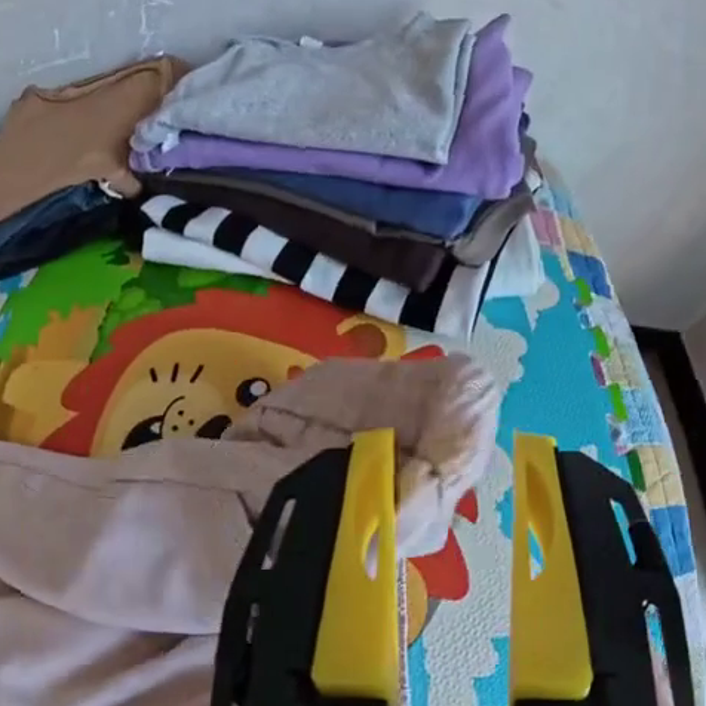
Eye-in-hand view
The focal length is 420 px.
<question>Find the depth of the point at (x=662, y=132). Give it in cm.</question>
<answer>about 55.5 cm</answer>
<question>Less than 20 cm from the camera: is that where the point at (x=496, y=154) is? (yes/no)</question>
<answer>no</answer>
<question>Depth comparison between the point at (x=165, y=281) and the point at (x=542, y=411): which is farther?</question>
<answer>the point at (x=165, y=281)</answer>
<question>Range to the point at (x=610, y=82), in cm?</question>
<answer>about 50.8 cm</answer>
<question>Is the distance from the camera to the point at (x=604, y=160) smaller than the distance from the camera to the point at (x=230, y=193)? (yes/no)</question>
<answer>no</answer>
